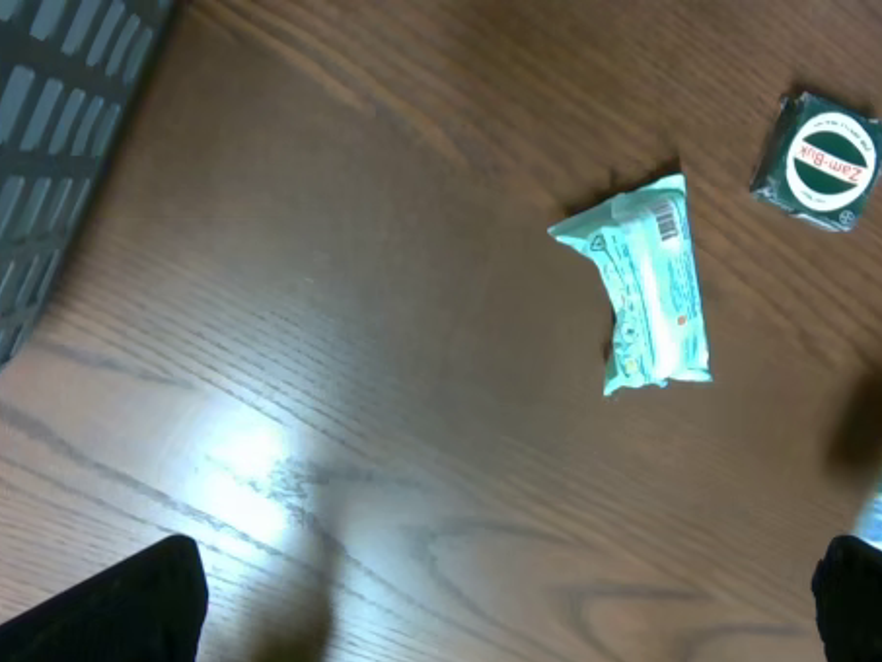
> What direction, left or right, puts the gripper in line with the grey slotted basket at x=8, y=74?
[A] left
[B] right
[A]
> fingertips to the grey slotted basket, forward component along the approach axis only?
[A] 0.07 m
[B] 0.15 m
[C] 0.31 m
[B]
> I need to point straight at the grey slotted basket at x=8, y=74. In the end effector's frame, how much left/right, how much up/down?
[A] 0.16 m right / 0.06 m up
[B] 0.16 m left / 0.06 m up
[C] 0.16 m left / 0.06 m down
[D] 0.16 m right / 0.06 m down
[B]
